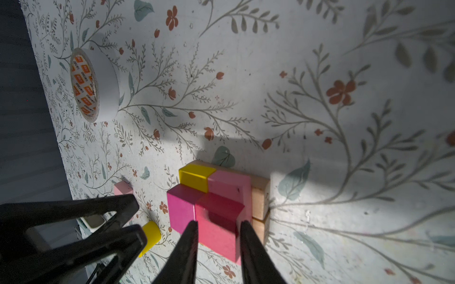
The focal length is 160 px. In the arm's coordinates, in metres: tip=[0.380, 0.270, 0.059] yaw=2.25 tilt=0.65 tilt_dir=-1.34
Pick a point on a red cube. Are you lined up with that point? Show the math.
Red cube: pixel (216, 242)
Where the gripper would land if lowered vertically: (220, 226)
Gap right in the image ≈ -0.004 m
Gap up in the image ≈ -0.012 m
Image right, in the arm's axes = (cos(yaw), sin(yaw)) = (cos(2.25), sin(2.25)) = (-0.628, 0.778)
Image up, in the arm's axes = (-sin(yaw), cos(yaw)) = (-0.778, -0.628)
Move = gap right × image right + gap up × image up = -0.004 × (-0.628, 0.778) + (-0.012) × (-0.778, -0.628) = (0.012, 0.004) m
New position = tip + move = (0.380, 0.270) + (0.012, 0.004) = (0.392, 0.274) m
Distance to move = √(0.012² + 0.004²) = 0.013 m
Lined up (within 0.02 m)? 0.013 < 0.02, so yes
